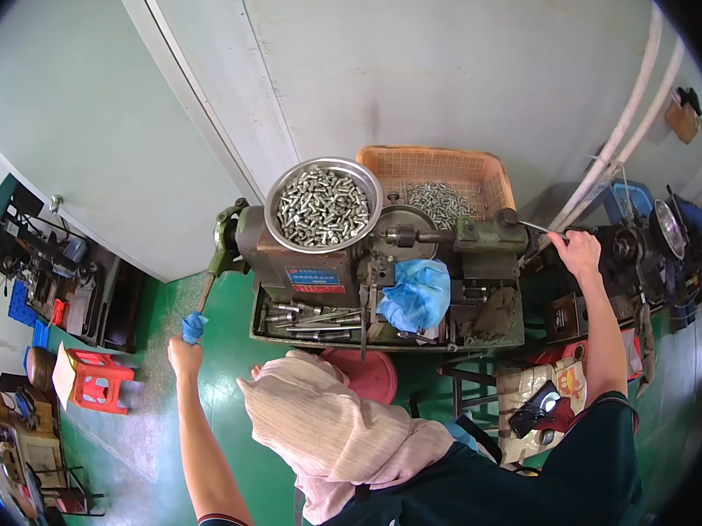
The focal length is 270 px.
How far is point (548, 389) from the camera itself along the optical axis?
513mm

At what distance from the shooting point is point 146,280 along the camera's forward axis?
1.513m

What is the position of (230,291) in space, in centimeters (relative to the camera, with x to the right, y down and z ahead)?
(-70.5, 16.9, 146.7)

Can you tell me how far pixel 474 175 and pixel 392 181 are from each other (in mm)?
254

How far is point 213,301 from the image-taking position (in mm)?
1423

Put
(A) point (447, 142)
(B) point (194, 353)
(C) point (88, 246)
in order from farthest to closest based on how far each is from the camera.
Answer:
(C) point (88, 246) → (A) point (447, 142) → (B) point (194, 353)

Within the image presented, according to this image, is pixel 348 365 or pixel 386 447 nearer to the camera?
pixel 386 447

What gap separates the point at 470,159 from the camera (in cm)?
66.8

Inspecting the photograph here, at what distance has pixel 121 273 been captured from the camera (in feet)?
4.565

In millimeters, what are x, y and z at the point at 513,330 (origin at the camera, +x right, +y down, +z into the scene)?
(407, 166, 567)

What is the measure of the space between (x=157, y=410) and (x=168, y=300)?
0.769 metres

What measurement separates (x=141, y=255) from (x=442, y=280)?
1464 mm

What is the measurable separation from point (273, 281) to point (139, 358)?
5.266ft

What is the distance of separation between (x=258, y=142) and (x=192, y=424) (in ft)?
2.665

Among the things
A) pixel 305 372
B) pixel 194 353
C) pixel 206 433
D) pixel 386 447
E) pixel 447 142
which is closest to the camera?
pixel 206 433

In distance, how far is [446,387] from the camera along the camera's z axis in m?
1.172

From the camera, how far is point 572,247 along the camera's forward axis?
14.02 inches

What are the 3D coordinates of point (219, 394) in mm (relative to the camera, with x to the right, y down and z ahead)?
(-728, 744, 1253)

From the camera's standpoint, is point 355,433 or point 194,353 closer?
point 355,433

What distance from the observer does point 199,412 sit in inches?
12.79

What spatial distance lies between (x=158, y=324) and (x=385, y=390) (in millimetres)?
1561

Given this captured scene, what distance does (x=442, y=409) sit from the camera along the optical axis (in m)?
1.067

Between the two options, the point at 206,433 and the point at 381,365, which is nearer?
the point at 206,433
